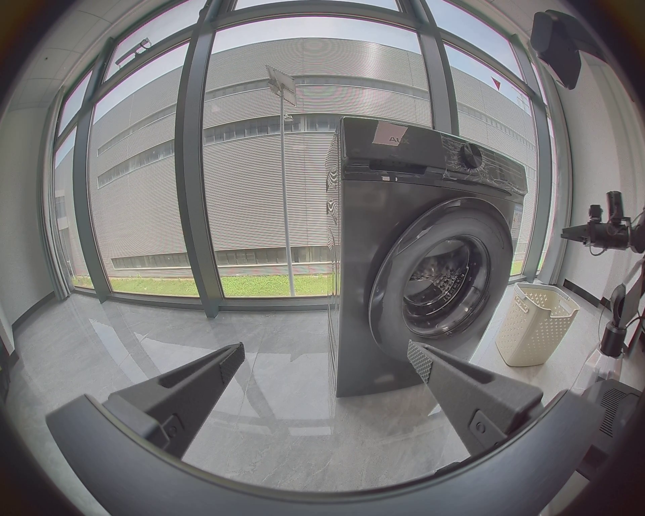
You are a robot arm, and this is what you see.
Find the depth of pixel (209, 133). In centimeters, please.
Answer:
Approx. 76.5 cm.
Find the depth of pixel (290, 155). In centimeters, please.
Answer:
Approx. 84.7 cm.
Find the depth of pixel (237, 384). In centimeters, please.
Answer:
Approx. 57.7 cm.
